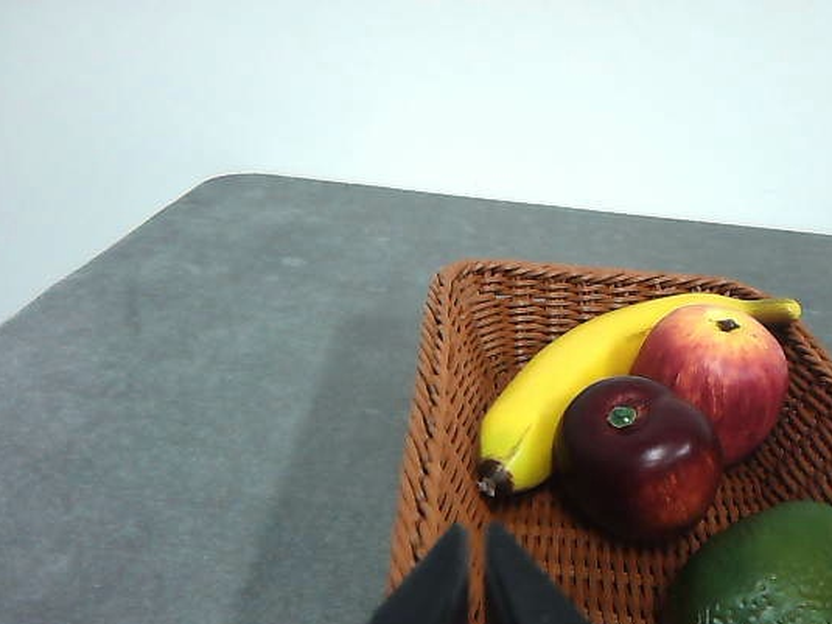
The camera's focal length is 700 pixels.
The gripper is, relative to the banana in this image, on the left.
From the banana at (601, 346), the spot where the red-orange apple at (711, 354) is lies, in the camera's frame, 0.042 m right, 0.005 m down and 0.036 m back.
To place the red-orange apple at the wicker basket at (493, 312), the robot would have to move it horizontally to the left in the image.
